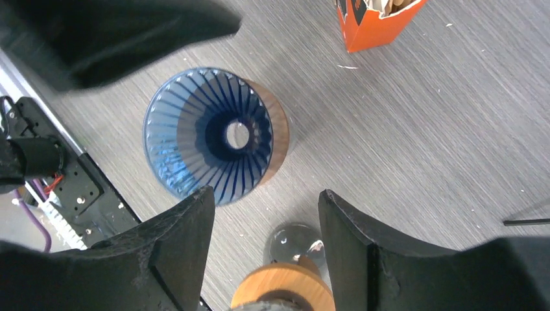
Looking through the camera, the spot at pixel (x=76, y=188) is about 44cm away.
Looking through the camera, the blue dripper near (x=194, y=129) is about 23cm away.
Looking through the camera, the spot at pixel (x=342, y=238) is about 10cm away.
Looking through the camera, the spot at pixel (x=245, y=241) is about 41cm away.
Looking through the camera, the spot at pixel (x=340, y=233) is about 10cm away.
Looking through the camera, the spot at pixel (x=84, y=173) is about 43cm away.
